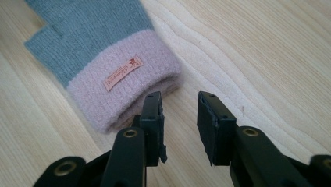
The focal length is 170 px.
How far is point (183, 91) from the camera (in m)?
0.158
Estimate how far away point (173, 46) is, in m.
0.168
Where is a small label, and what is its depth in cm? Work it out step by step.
Location: (123, 72)
Edges: (105, 86), (140, 58)
Span in the image = sqrt((140 - 105)**2 + (86 - 58)**2) = 45 px
Real span ~ 3.4 cm
Distance from the camera = focal length * real span / span in the image = 170 * 3.4 / 45 = 12.8 cm
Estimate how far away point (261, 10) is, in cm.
17.7
